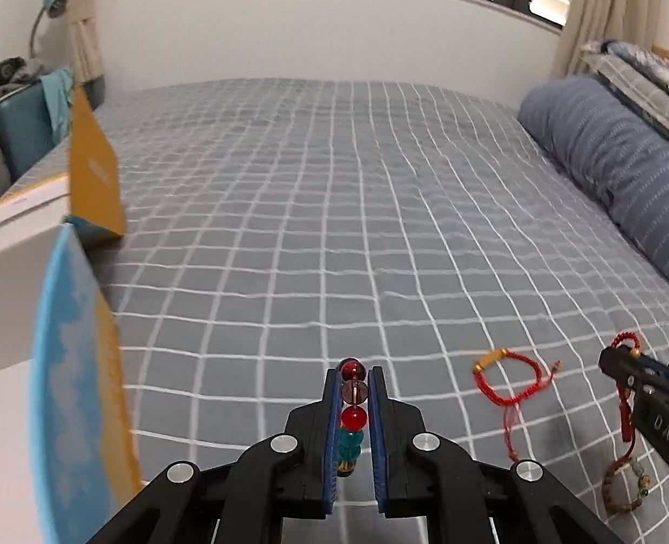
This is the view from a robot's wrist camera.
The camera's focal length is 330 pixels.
(1) Work out how far the spot at pixel (423, 48) is from the camera's viewpoint.
(A) 0.91 m
(B) 0.56 m
Solution: A
(2) What's the distance between the spot at pixel (599, 370) and the spot at pixel (353, 541)?
(A) 0.28 m
(B) 0.45 m
(C) 0.18 m
(D) 0.72 m
Solution: A
(3) Compute the norm of the vector from the spot at pixel (92, 279) to the spot at pixel (143, 224).
(A) 0.87 m
(B) 0.10 m
(C) 0.43 m
(D) 0.21 m
Solution: D
